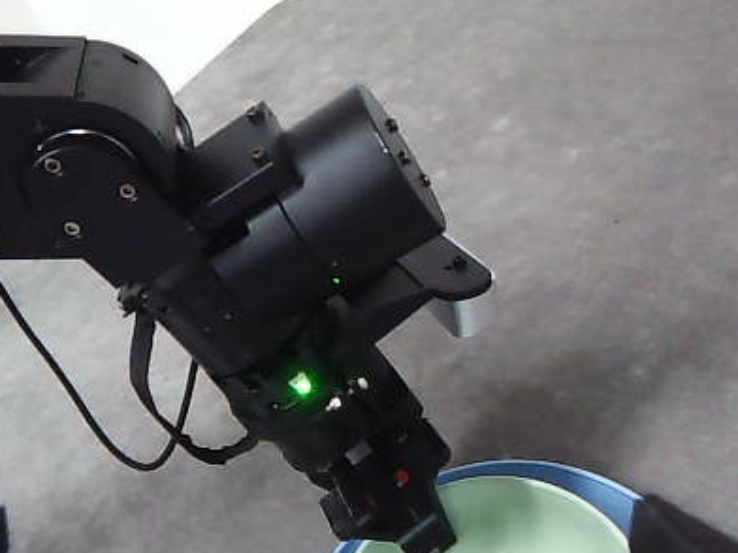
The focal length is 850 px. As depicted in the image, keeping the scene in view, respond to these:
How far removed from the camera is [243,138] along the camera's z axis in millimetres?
281

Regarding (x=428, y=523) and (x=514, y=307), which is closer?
(x=428, y=523)

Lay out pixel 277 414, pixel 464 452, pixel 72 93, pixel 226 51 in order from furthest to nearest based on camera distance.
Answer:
pixel 226 51
pixel 464 452
pixel 277 414
pixel 72 93

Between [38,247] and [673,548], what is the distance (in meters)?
0.223

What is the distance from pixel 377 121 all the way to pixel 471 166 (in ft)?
1.342

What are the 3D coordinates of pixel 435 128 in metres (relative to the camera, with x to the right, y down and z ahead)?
(0.056, -0.125, 0.733)

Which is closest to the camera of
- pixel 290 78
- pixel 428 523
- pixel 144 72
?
pixel 144 72

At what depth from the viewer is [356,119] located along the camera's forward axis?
0.903 feet

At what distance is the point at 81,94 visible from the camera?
0.806 ft

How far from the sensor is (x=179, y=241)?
0.896 feet

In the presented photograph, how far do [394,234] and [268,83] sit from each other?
0.658 meters

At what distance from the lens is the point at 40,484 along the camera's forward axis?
58.1 centimetres

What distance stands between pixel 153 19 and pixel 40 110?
110.1cm

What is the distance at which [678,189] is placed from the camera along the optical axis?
0.582 m

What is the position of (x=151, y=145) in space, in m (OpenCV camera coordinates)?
(-0.066, -0.040, 0.257)

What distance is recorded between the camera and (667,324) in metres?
0.504

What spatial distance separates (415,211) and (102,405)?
419 millimetres

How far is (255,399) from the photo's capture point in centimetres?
31.6

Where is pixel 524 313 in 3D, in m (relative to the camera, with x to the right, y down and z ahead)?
(0.099, 0.024, 0.548)

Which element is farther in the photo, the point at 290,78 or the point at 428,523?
the point at 290,78

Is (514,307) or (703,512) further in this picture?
(514,307)

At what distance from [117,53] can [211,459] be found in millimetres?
241

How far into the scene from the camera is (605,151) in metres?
0.637
